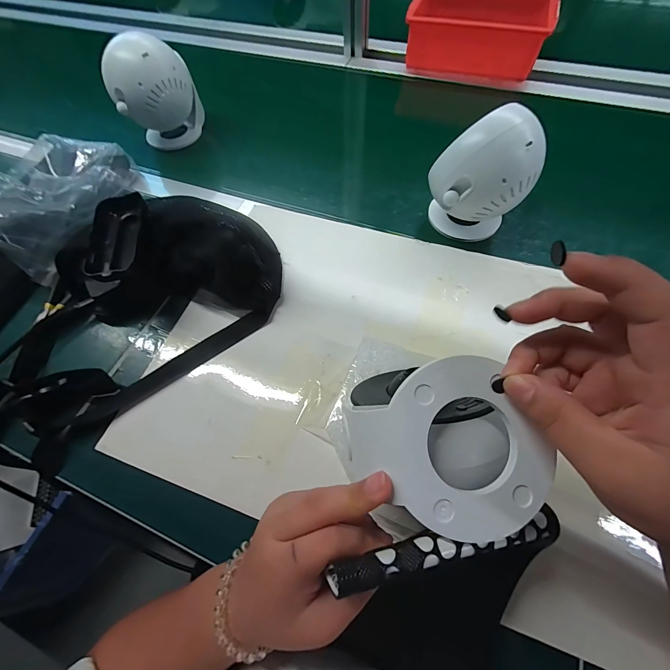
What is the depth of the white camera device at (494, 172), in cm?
34.9
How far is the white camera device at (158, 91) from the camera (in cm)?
47.2
